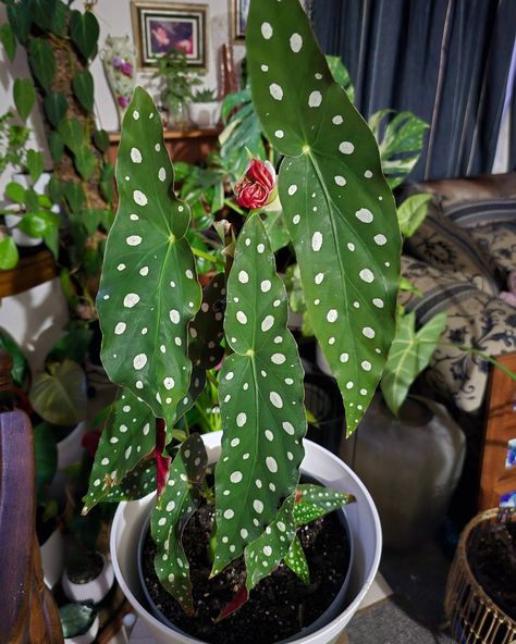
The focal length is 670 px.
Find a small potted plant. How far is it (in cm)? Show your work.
Position in the image: (176, 86)
Endpoints: (172, 48), (181, 128)
Size in pixels = √((181 − 172)² + (128 − 48)²) = 81 px
Physical size ≈ 23.0 cm
Depth = focal length × physical size / size in pixels = 670 × 23.0 / 81 = 190.2 cm
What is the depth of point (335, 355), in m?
0.694
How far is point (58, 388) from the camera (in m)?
1.333
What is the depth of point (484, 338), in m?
1.378
